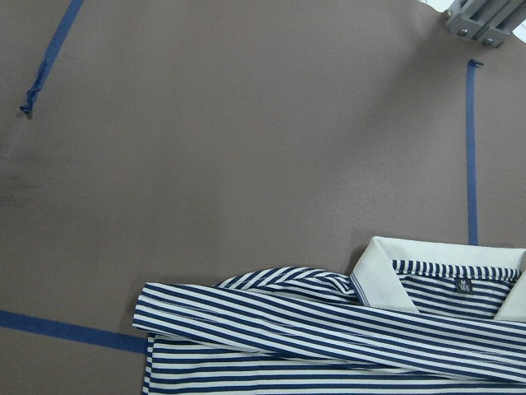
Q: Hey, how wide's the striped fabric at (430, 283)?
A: Looks like 42 millimeters.
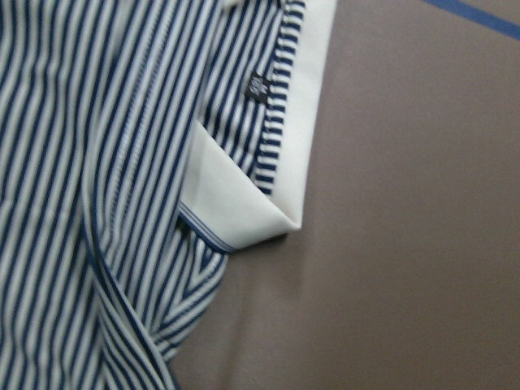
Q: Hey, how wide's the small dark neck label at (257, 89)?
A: Looks like 12 millimeters.
